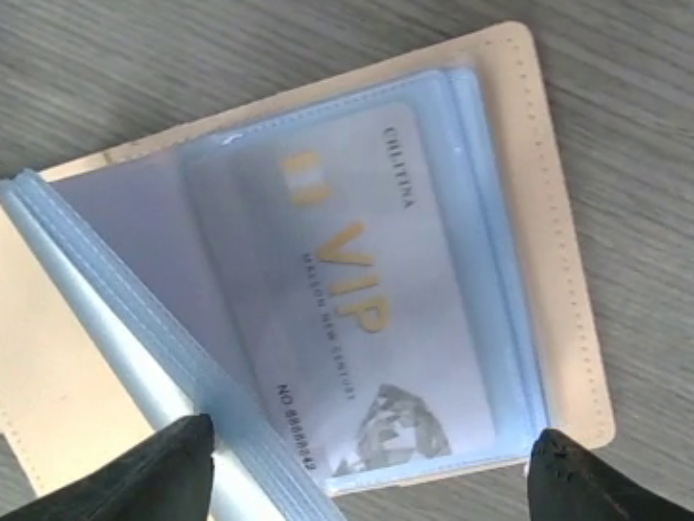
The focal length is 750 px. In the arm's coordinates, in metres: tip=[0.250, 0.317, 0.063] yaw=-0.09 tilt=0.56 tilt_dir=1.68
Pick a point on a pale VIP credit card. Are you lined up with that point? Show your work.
Pale VIP credit card: pixel (340, 303)
Where the gripper would land: (390, 369)
Error right in the image ≈ -0.012 m
Error up in the image ≈ 0.016 m
Image right, in the arm's axes = (cos(yaw), sin(yaw)) = (cos(-0.09), sin(-0.09)) = (0.996, -0.090)
Image up, in the arm's axes = (-sin(yaw), cos(yaw)) = (0.090, 0.996)
Move = error right × image right + error up × image up = -0.012 × (0.996, -0.090) + 0.016 × (0.090, 0.996) = (-0.011, 0.017) m
Goal = tip + move = (0.250, 0.317) + (-0.011, 0.017) = (0.239, 0.334) m
Length of the move = √((-0.011)² + 0.017²) = 0.02025 m
Lined up (within 0.02 m)? 0.02025 ≥ 0.02, so no
